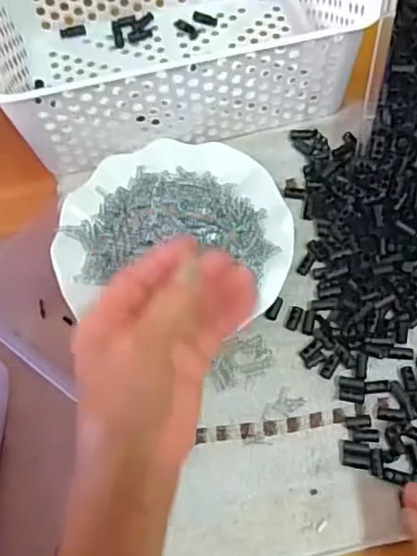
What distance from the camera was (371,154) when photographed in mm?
452

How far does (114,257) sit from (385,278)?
0.694 ft

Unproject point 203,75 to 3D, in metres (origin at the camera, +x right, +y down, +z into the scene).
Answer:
(-0.002, -0.152, 0.445)

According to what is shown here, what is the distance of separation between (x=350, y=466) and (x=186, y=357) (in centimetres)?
15.0

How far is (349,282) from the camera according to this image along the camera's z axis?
1.467ft

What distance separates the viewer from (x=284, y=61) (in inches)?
17.79

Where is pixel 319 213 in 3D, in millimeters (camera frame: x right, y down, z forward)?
(94, -53, 480)

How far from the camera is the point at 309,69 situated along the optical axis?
0.462m

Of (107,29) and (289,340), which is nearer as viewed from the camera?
(289,340)

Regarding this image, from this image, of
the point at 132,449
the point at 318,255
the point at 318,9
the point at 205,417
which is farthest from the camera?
the point at 318,9

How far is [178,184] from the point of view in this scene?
1.594 ft

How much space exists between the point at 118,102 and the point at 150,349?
231 millimetres

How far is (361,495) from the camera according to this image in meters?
0.389

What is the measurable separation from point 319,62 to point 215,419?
0.286 m

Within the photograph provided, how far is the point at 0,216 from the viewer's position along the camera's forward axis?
1082 mm

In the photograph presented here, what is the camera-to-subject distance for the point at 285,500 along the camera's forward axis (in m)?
0.396

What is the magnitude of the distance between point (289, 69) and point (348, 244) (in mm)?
145

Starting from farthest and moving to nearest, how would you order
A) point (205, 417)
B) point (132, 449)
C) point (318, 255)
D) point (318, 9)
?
point (318, 9) > point (318, 255) > point (205, 417) > point (132, 449)

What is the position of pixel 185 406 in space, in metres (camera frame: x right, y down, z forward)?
(-0.012, 0.073, 0.330)

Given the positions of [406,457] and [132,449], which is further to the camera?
[406,457]

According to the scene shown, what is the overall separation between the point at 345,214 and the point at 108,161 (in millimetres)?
203

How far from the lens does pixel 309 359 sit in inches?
16.93

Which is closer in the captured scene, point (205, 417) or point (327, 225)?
point (205, 417)
